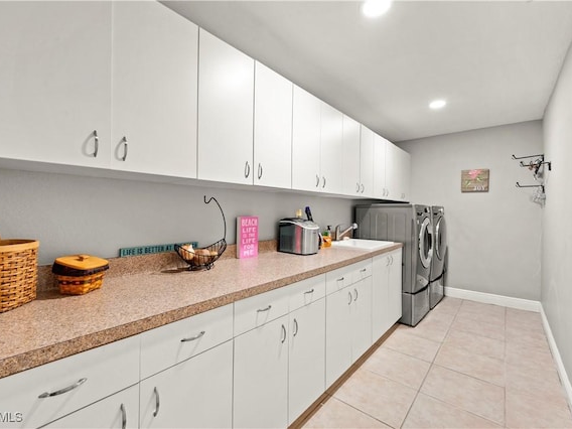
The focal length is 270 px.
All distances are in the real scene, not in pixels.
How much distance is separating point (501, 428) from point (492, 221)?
2.85 metres

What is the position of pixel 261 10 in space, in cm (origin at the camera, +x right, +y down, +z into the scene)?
(-14, -115, 153)

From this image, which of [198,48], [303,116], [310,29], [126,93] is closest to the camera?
[126,93]

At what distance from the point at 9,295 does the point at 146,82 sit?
942 mm

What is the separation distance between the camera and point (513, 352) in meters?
2.52

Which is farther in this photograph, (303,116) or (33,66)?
(303,116)

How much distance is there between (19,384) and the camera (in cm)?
62

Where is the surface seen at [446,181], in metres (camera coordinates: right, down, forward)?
(2.34, -0.48, 4.08)

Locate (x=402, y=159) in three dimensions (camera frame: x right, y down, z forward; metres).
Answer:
(1.66, -0.79, 3.98)

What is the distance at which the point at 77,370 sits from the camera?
71 centimetres

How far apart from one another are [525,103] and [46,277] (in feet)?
13.8

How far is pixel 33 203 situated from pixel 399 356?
2.74 m

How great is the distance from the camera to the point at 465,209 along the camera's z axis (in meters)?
3.95

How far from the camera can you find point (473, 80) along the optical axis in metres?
2.41

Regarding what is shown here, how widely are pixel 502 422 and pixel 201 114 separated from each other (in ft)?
8.18

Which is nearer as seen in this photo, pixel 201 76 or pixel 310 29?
pixel 201 76

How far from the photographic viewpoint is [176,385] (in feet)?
3.06

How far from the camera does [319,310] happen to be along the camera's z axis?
168cm

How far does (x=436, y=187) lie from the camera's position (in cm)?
416

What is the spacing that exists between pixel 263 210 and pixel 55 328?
5.37ft

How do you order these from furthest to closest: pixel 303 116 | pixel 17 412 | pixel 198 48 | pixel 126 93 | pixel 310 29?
pixel 303 116, pixel 310 29, pixel 198 48, pixel 126 93, pixel 17 412

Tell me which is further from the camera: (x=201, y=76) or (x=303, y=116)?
(x=303, y=116)

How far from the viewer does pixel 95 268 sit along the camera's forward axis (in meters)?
1.08
